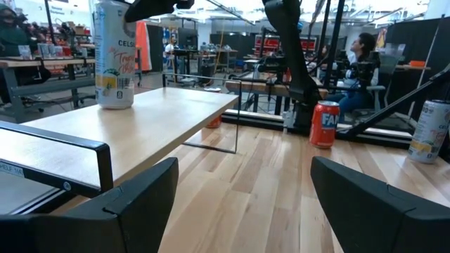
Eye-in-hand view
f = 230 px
* **the red soda can at pixel (325, 116) width estimate (centimeters):** 6.4
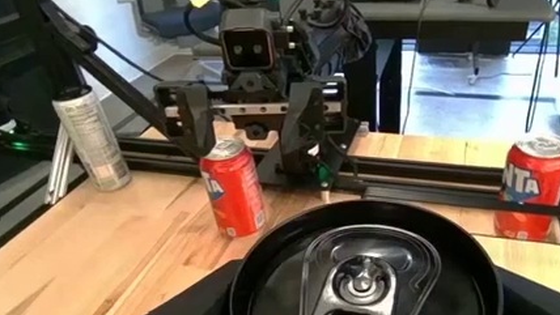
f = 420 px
* **the white can at pixel (80, 113) width estimate (centimeters):** 5.7
